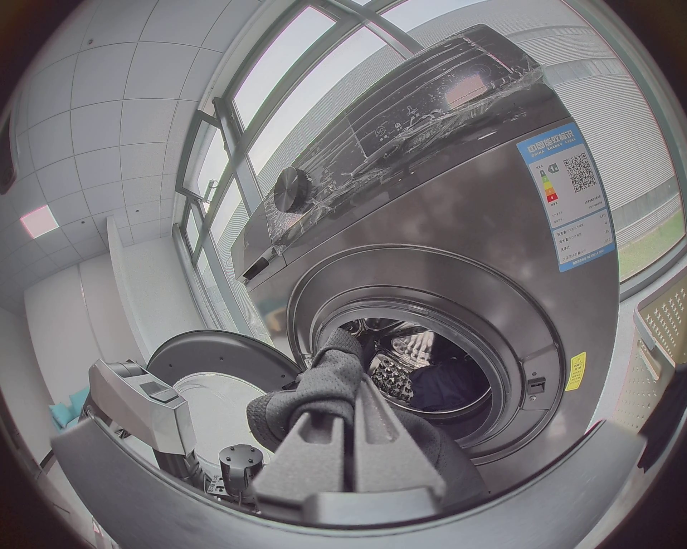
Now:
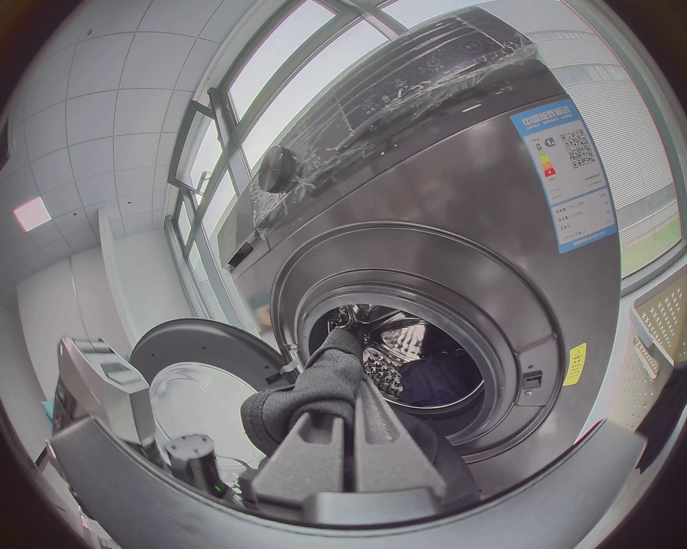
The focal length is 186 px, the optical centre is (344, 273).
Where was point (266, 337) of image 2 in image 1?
[279, 344]
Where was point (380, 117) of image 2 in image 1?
[394, 145]
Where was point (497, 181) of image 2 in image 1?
[503, 207]
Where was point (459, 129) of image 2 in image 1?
[469, 157]
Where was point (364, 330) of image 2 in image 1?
[374, 337]
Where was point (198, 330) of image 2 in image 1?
[215, 341]
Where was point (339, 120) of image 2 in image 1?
[352, 145]
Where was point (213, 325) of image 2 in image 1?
[230, 336]
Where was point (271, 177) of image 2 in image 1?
[287, 198]
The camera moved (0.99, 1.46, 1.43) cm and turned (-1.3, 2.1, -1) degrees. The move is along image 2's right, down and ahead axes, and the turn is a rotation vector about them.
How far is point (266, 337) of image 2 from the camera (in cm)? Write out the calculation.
In image 1: (279, 344)
Lens distortion: small
Without the rotation = (279, 344) rotated by (1.3, -2.1, 1) degrees = (271, 339)
Parallax in x = 271 − 266 = 5 px, too small to triangulate
Depth ≈ 39.4 cm
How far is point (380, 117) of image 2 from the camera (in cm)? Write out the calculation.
In image 1: (394, 145)
Lens distortion: too large to triangulate
Depth ≈ 12.3 cm
